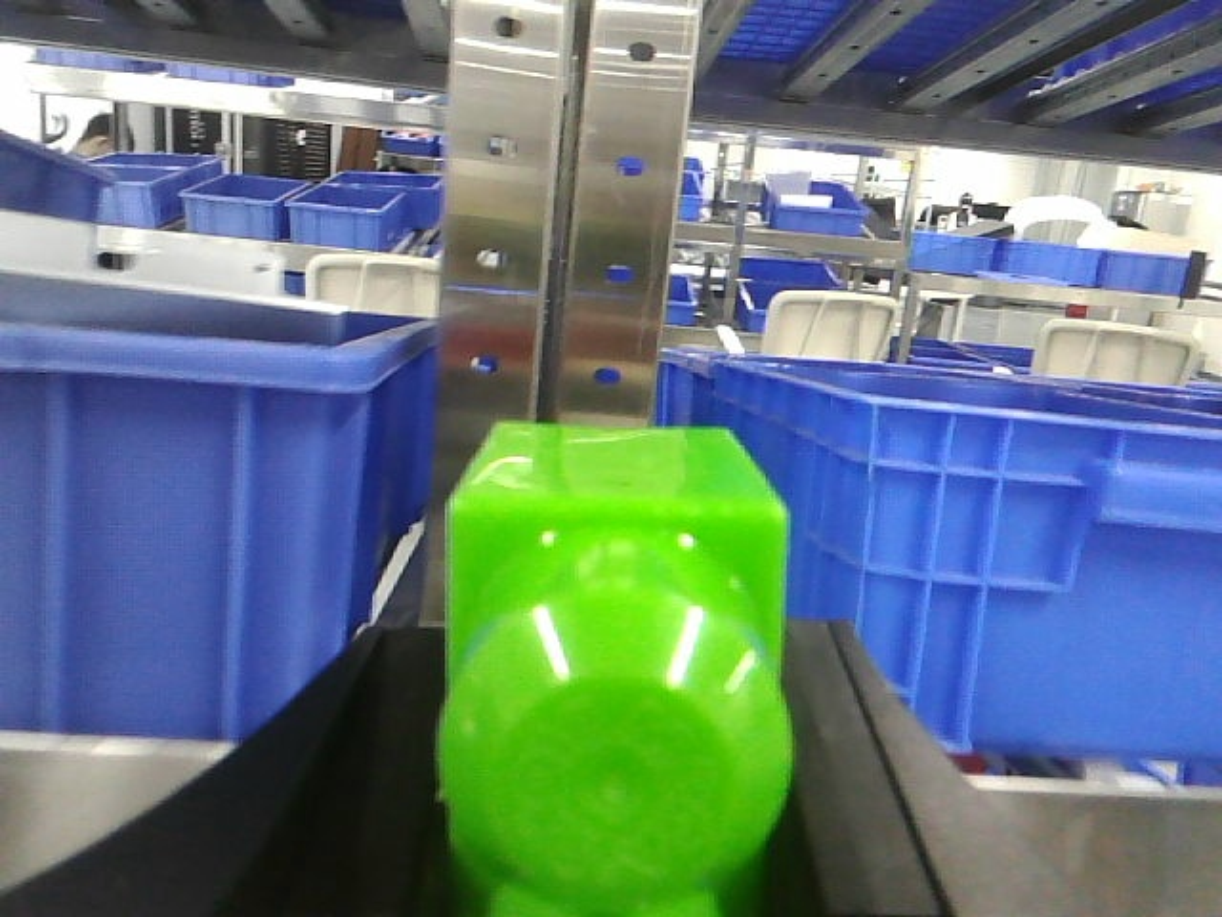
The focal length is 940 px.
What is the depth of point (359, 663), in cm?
10.1
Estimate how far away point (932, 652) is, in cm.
42.3
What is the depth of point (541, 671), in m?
0.076
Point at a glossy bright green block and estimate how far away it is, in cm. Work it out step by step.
Position in the image: (615, 574)
Edges: (445, 669), (779, 669)
Size in the image = 779 - 445 = 334 px
True size ≈ 3.0 cm
Depth = focal length × true size / size in the image = 940 × 3.0 / 334 = 8.4 cm
